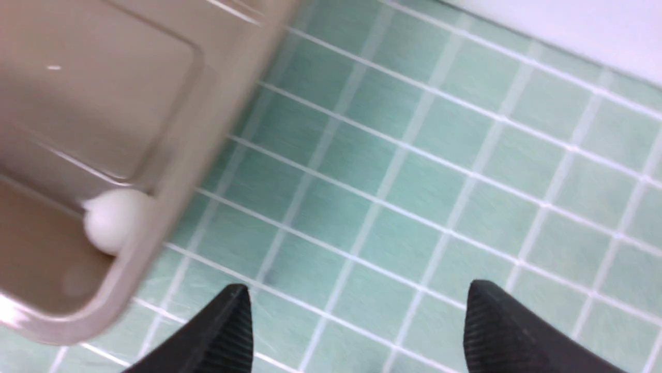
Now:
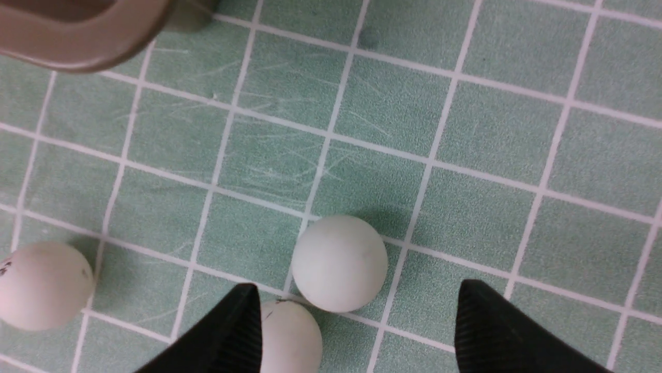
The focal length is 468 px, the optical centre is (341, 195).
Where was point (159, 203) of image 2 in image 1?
out of view
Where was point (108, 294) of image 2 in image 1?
out of view
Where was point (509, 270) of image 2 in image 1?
out of view
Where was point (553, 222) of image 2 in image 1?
out of view
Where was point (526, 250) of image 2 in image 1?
out of view
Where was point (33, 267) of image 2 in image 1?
out of view
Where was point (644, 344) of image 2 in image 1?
out of view
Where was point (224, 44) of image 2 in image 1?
[163, 261]
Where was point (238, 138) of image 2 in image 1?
hidden
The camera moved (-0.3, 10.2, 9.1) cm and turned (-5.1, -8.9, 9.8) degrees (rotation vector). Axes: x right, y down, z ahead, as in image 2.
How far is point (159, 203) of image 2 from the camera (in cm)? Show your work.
Same point in image 1: out of view, so can't triangulate
Estimated depth ≈ 23.1 cm
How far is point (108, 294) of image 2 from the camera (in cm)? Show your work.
Same point in image 1: out of view, so can't triangulate
Estimated depth ≈ 23.7 cm
